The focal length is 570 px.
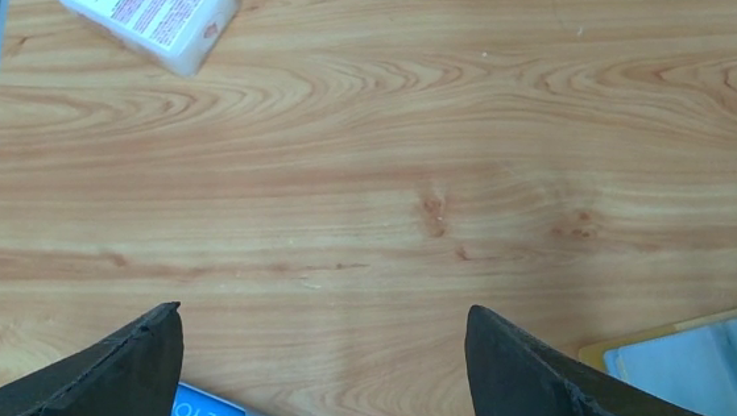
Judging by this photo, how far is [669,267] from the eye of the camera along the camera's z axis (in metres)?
0.348

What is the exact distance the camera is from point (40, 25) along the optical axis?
1.404 ft

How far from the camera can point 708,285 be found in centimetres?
34.4

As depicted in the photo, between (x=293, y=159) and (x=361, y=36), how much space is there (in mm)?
102

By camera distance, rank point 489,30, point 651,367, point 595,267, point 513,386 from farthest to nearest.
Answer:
1. point 489,30
2. point 595,267
3. point 651,367
4. point 513,386

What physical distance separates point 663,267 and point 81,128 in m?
0.396

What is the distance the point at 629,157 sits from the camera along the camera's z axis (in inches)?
14.58

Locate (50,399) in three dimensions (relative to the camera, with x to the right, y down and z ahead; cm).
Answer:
(-4.6, 2.8, 7.8)

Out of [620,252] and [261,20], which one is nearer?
[620,252]

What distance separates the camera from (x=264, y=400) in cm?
33.6

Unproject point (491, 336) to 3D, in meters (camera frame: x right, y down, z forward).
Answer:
(0.027, 0.029, 0.127)

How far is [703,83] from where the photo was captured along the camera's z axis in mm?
382

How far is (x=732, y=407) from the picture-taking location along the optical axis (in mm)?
313

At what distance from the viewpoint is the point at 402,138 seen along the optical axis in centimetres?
38.3

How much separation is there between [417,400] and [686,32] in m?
0.296

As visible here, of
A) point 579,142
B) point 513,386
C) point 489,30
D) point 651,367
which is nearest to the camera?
point 513,386

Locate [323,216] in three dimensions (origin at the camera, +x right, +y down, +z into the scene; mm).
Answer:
(-30, 6, 369)

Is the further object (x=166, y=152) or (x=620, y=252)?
(x=166, y=152)

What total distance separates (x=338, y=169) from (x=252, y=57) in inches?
4.20

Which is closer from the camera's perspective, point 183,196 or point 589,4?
point 183,196

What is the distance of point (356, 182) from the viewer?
37.5cm

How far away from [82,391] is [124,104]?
361 mm
